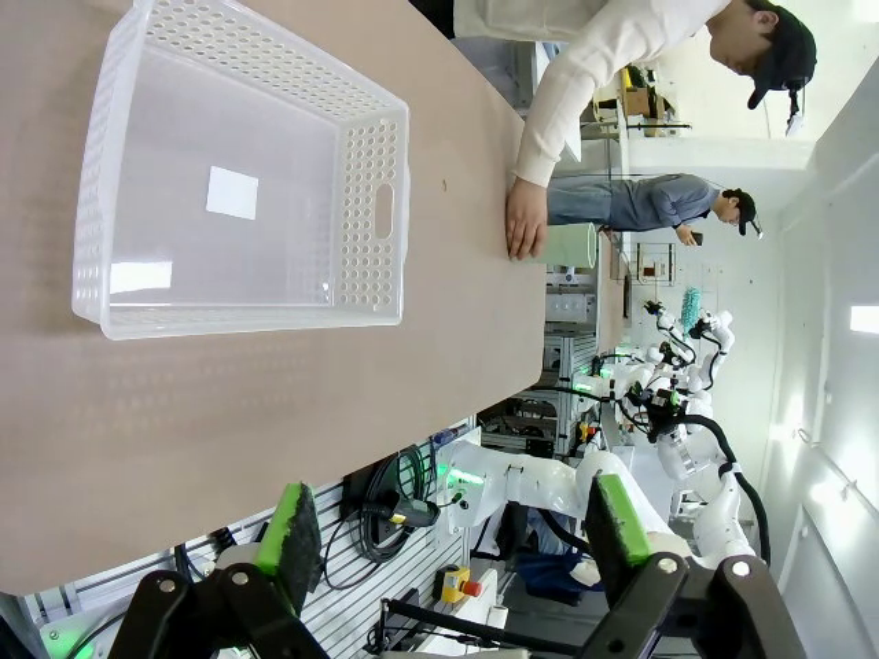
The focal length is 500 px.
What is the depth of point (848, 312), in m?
2.80
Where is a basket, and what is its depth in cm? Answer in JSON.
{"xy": [245, 179], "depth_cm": 36.9}
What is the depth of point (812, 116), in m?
3.17
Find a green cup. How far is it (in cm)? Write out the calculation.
Pixel: (572, 243)
Edges: (545, 242), (596, 246)
Span in the image = √((596 − 545)² + (246 − 242)²) = 51 px
Physical span ≈ 9.9 cm
Distance = focal length × physical span / span in the image = 500 × 9.9 / 51 = 97.1 cm
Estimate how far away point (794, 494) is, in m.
3.44
